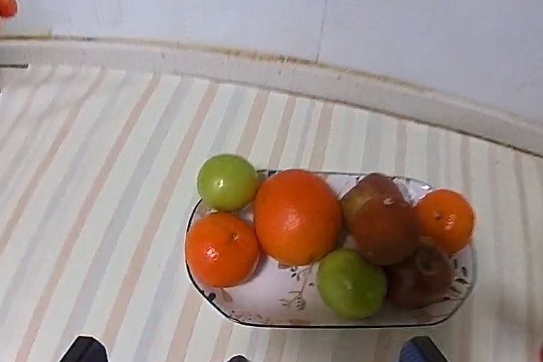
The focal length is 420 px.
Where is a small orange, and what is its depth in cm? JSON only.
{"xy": [222, 245], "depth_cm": 33.9}
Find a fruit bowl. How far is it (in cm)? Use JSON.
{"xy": [280, 296], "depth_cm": 37.4}
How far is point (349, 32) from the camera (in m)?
0.427
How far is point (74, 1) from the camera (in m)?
0.455
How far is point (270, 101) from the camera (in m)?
0.505
